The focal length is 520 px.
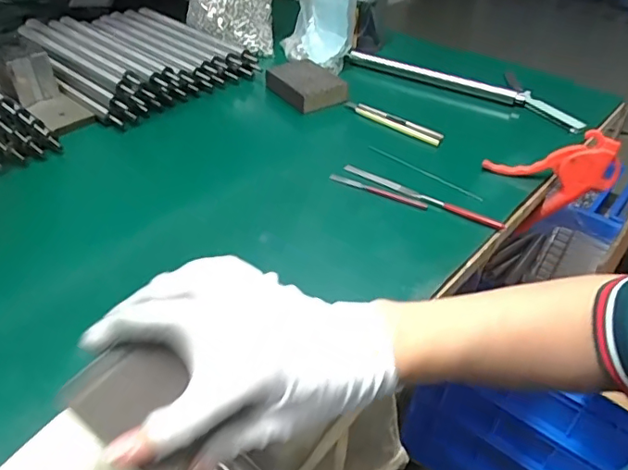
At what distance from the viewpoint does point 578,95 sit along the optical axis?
2.536 feet

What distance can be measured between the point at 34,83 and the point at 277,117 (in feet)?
0.98

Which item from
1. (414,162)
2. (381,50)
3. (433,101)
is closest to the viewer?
(414,162)

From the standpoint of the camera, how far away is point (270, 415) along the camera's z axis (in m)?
0.27

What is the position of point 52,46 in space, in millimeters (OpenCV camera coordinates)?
(-336, -242, 674)

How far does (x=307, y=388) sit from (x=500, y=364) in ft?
0.44

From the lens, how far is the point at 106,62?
661 mm

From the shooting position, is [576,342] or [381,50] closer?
[576,342]

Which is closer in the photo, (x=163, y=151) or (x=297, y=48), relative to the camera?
(x=163, y=151)

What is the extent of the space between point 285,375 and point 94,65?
21.38 inches

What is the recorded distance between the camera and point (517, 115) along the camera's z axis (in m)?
0.70

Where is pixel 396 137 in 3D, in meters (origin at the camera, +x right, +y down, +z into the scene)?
(0.099, -0.116, 0.625)

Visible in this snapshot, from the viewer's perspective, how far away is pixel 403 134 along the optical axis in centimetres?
63.5

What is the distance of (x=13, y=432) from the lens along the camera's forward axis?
317 mm

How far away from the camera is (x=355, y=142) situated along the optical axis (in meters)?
0.61

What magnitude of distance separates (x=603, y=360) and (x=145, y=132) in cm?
53.3

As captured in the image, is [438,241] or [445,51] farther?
[445,51]

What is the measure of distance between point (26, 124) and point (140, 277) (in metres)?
0.24

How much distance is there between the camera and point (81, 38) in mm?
708

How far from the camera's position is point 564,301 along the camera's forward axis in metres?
0.35

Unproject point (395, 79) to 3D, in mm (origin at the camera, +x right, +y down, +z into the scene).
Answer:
(119, -226, 761)

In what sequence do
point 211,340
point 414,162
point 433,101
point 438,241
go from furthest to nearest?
point 433,101
point 414,162
point 438,241
point 211,340

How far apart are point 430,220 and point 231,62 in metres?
0.39
